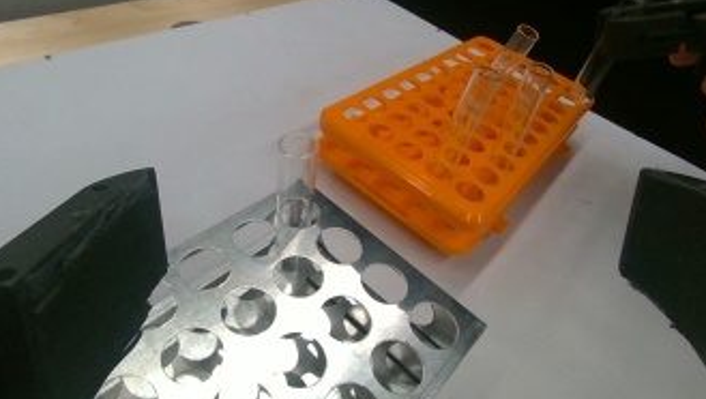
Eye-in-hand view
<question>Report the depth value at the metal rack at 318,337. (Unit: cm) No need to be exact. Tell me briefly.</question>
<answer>16 cm from the camera.</answer>
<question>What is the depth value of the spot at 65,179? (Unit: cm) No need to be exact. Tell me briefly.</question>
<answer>27 cm, roughly.</answer>
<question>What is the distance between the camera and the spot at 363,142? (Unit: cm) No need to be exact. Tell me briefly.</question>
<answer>28 cm, roughly.</answer>
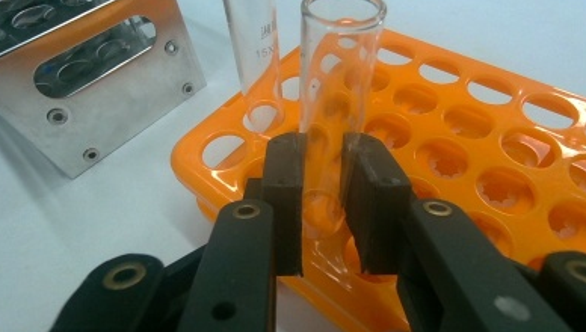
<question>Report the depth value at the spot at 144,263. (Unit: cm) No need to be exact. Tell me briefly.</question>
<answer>6 cm from the camera.</answer>
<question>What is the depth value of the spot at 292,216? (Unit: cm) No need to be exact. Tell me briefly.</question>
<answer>8 cm, roughly.</answer>
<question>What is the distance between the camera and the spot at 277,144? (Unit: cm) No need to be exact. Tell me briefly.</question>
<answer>10 cm, roughly.</answer>
